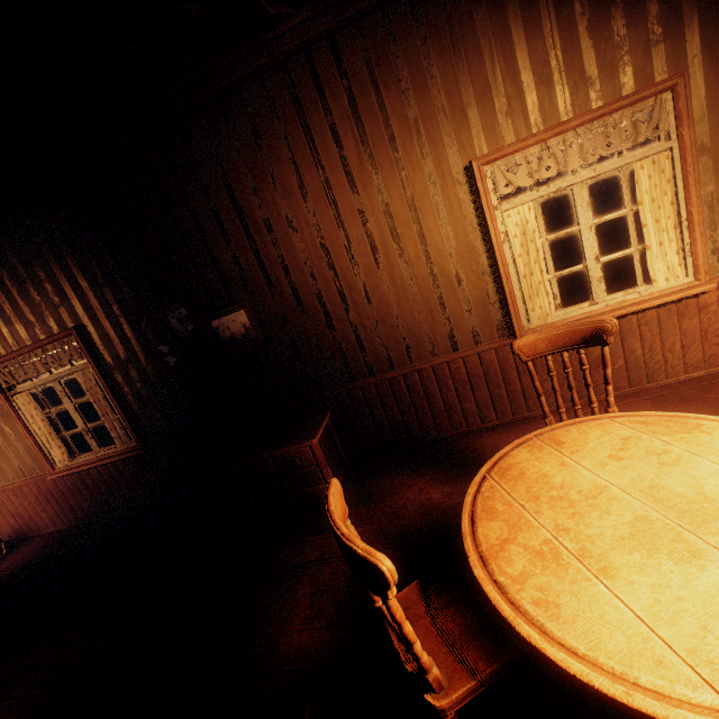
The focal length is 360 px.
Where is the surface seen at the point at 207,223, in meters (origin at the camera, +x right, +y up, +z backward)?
(-1.50, 1.34, -3.53)

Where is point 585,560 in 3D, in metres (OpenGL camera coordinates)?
(0.79, -0.70, -1.26)

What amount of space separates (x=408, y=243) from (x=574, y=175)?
145 centimetres

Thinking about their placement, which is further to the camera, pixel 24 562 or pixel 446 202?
pixel 24 562

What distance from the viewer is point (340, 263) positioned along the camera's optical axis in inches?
136

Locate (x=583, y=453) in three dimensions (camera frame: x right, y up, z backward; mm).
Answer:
(1087, -455, -1743)

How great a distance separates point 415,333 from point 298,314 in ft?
3.95

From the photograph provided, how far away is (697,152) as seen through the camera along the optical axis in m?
2.81

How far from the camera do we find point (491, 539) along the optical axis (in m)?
1.47

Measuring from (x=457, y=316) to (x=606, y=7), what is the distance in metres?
2.46

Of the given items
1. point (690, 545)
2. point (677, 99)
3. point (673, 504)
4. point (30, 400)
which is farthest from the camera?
point (30, 400)

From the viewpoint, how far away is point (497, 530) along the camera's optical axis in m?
1.50

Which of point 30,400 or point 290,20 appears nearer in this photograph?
point 290,20

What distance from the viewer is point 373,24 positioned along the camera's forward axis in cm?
285

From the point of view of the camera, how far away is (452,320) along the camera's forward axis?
3.49 metres

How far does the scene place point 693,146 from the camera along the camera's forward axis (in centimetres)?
273

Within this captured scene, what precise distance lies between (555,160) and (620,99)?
1.81 ft

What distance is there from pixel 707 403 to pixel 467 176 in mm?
2707

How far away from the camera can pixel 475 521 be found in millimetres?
1585

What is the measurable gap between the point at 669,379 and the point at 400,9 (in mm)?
3901

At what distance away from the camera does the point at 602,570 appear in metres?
1.20

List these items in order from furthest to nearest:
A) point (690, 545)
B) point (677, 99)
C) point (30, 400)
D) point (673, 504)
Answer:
1. point (30, 400)
2. point (677, 99)
3. point (673, 504)
4. point (690, 545)

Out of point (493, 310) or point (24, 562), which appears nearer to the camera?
point (493, 310)
